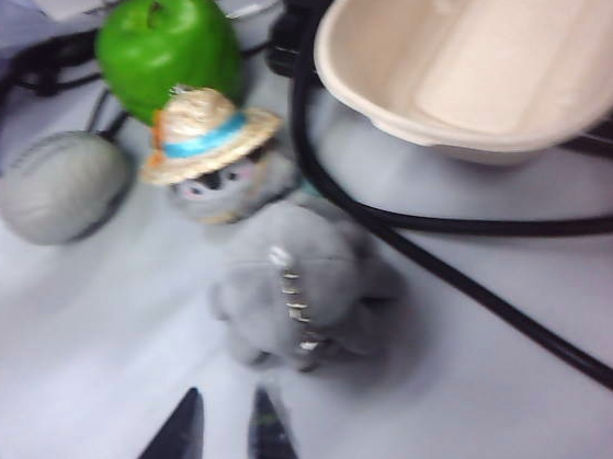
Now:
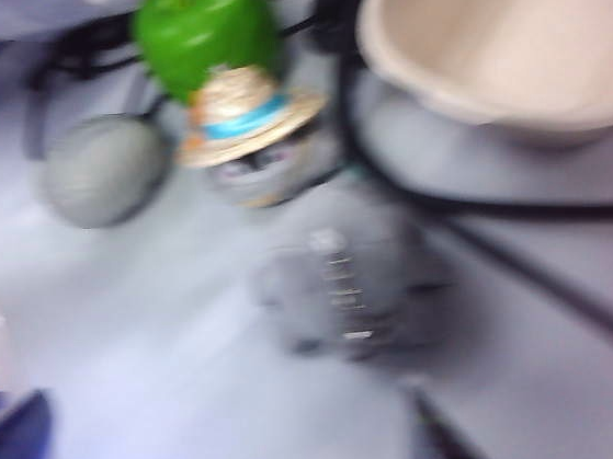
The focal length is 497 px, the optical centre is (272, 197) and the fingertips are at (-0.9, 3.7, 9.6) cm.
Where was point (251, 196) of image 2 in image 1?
[210, 213]
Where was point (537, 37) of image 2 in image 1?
[479, 64]
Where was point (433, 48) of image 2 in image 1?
[382, 72]
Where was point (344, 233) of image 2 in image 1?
[296, 250]
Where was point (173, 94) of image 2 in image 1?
[135, 113]
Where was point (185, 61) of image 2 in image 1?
[147, 82]
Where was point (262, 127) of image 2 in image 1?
[222, 146]
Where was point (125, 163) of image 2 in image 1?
[86, 180]
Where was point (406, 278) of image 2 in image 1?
[353, 292]
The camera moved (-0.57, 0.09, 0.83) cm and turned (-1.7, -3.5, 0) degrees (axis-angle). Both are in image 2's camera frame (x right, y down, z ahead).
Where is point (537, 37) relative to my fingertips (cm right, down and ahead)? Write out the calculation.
Match in image 1: (479, 64)
Lens distortion: small, but the point shifts too little to triangulate reliably
Estimated depth ≈ 22.5 cm
Right of the camera = (x - centre x) · depth / focal length = (537 - 272) · 22.5 / 497 = 12.0 cm
Down from the camera = (y - centre y) · depth / focal length = (37 - 197) · 22.5 / 497 = -7.2 cm
From the fingertips = (right, down, depth) - fingertips = (12.0, -7.2, 22.5) - (-0.9, 3.7, 9.6) = (12.9, -10.9, 12.9) cm
Would the fingertips close on that exact spot? no
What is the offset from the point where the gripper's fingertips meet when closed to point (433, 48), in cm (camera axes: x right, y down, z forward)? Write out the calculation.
Match in image 1: (382, 72)
Lens distortion: small
Without the rotation = (382, 72) rotated by (1.7, 3.5, 0) degrees = (415, 54)
Disparity in x = 415 - 433 = -18 px
Pixels from centre = 415 - 272 = 143 px
Depth = (focal length · move right - pixels from centre · move ahead) / disparity = (497 · (-0.57) - 143 · 0.83) / (-18) = (-283.29 - 118.69) / (-18) = -401.98 / (-18) = 22.3 cm
Right of the camera = (x - centre x) · depth / focal length = (433 - 272) · 22.3 / 497 = 7.2 cm
Down from the camera = (y - centre y) · depth / focal length = (48 - 197) · 22.3 / 497 = -6.7 cm
From the fingertips = (right, down, depth) - fingertips = (7.2, -6.7, 22.3) - (-0.9, 3.7, 9.6) = (8.1, -10.4, 12.7) cm
Would the fingertips close on that exact spot? no
